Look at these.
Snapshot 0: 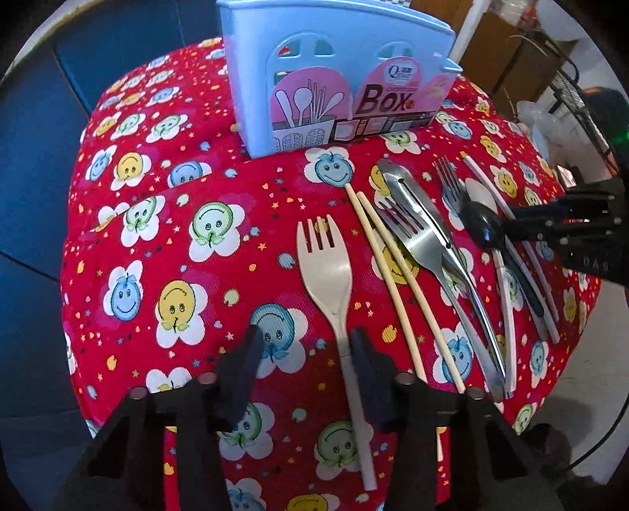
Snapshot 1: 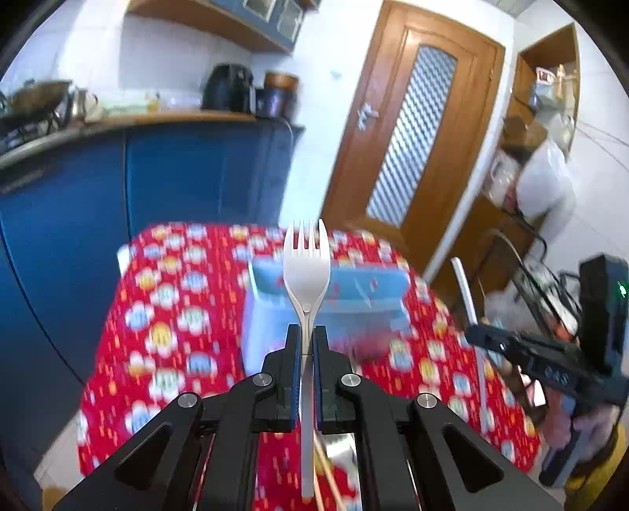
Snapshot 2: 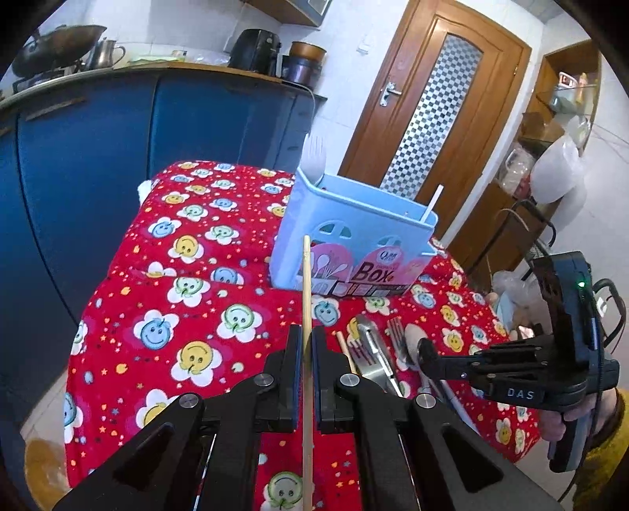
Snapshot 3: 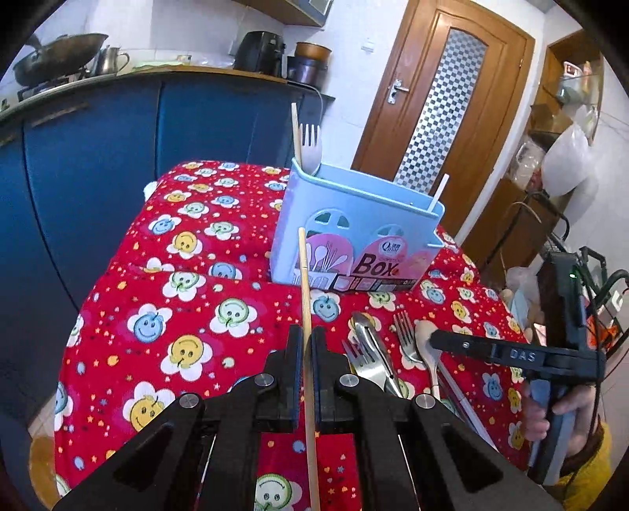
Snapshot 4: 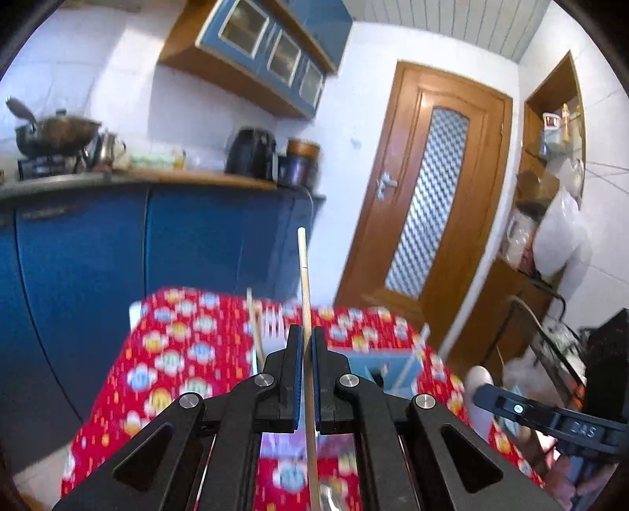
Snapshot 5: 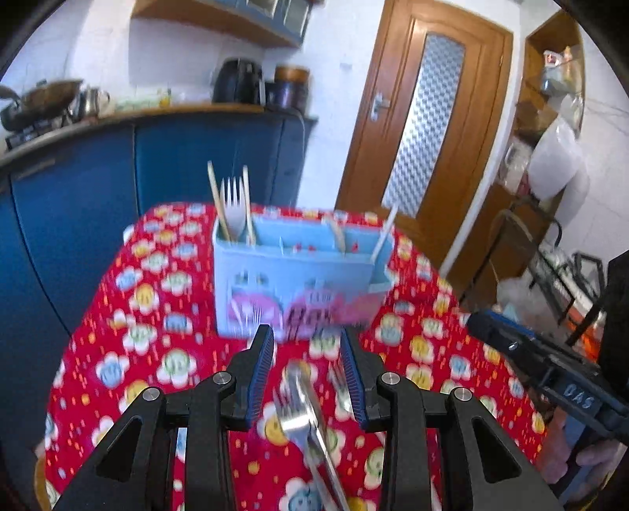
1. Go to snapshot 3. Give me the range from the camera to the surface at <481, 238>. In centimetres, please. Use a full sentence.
The distance from the camera to the surface at <481, 238> is 120.0 centimeters.
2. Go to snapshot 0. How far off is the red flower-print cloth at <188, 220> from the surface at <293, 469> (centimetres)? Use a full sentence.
The 3D distance between the surface at <293, 469> and the red flower-print cloth at <188, 220> comes to 16.1 centimeters.
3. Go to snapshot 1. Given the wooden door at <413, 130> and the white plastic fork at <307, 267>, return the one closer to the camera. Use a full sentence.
Of the wooden door at <413, 130> and the white plastic fork at <307, 267>, nearest the camera position is the white plastic fork.
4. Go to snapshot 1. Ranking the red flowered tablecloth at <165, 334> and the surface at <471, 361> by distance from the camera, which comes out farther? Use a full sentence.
Between the surface at <471, 361> and the red flowered tablecloth at <165, 334>, the one that lies farther from the camera is the surface at <471, 361>.
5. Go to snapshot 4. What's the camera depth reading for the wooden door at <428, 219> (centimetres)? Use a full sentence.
Relative to the camera, the wooden door at <428, 219> sits at a depth of 138.6 centimeters.
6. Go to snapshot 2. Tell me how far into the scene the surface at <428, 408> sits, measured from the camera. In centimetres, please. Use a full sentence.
Measured from the camera, the surface at <428, 408> is 6.2 centimeters away.
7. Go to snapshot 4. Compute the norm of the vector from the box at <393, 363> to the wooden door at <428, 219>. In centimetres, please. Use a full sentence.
As the crow flies, the box at <393, 363> to the wooden door at <428, 219> is 136.6 centimeters.
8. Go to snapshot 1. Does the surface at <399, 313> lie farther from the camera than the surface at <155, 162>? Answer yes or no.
No
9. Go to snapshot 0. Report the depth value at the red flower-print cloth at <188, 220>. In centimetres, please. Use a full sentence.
The depth of the red flower-print cloth at <188, 220> is 13.7 centimeters.
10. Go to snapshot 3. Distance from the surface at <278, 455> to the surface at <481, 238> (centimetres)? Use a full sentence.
Going straight from the surface at <481, 238> to the surface at <278, 455> covers 154.6 centimeters.
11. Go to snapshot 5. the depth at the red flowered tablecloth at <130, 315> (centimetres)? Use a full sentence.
From the lens, the red flowered tablecloth at <130, 315> is about 22.9 centimeters away.
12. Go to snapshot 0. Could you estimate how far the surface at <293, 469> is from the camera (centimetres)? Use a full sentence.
From the lens, the surface at <293, 469> is about 10.1 centimeters away.
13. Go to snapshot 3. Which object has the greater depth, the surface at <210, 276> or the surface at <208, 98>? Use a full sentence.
Of the surface at <210, 276> and the surface at <208, 98>, the one sitting further away is the surface at <208, 98>.
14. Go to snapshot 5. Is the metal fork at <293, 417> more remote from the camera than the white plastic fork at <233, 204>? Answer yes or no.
No
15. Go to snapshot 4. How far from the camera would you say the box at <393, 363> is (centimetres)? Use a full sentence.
Measured from the camera, the box at <393, 363> is 26.4 centimeters away.
